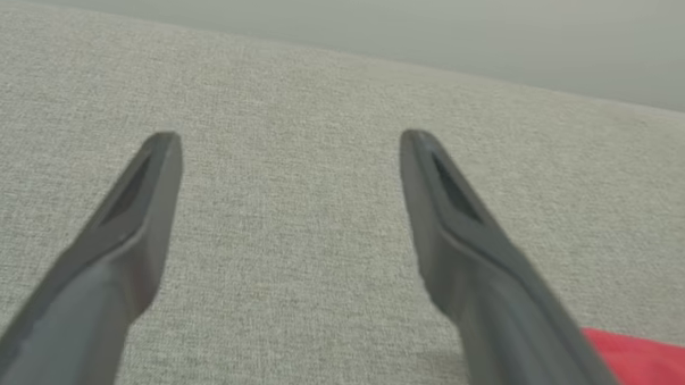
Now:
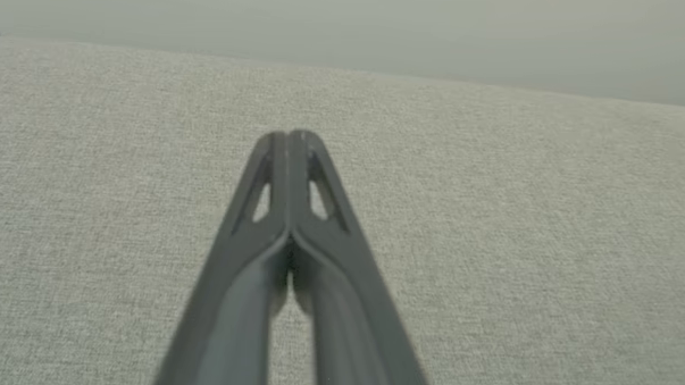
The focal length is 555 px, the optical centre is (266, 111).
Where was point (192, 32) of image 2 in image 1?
[182, 6]
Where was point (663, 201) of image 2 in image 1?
[654, 199]
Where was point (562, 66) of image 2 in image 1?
[549, 65]
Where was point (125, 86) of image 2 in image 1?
[117, 53]
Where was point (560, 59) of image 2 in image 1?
[548, 58]
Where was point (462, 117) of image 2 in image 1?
[458, 106]
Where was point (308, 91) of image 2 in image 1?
[304, 70]
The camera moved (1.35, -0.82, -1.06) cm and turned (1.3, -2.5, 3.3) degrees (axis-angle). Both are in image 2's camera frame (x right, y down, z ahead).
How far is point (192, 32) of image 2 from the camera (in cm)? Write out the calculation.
Same point in image 1: (182, 6)
Lens distortion: small
Corrected for the turn = (182, 6) rotated by (-1.3, 2.5, -3.3) degrees = (201, 24)
Shift in x = 201 - 192 = 9 px, too small to triangulate
Depth by eye ≈ 71.4 cm
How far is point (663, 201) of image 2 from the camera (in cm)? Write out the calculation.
Same point in image 1: (654, 199)
Lens distortion: too large to triangulate
Depth by eye ≈ 35.4 cm
